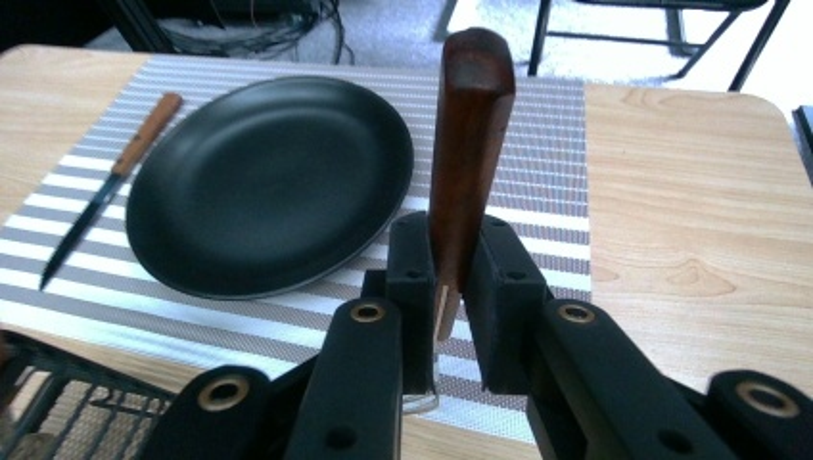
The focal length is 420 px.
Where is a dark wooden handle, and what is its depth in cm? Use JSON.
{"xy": [167, 106], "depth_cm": 39.5}
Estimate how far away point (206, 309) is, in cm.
27.9
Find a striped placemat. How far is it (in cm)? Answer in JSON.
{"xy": [106, 305], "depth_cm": 28.9}
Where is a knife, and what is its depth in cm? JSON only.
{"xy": [150, 129], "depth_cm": 37.8}
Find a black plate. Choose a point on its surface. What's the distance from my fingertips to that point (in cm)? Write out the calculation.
Where the fingertips would meet: pixel (438, 254), depth ≈ 11.2 cm
Black plate: pixel (269, 186), depth ≈ 32.3 cm
Forward = object depth − fingertip depth = 32.3 − 11.2 = 21.1 cm
Right of the fingertips ≈ -11.4 cm
Down from the fingertips ≈ -4.0 cm
Total distance = √(forward² + right² + down²) = √(21.1² + (-11.4)² + (-4.0)²) = 24.3 cm
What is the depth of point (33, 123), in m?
0.41
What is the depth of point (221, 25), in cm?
144.1
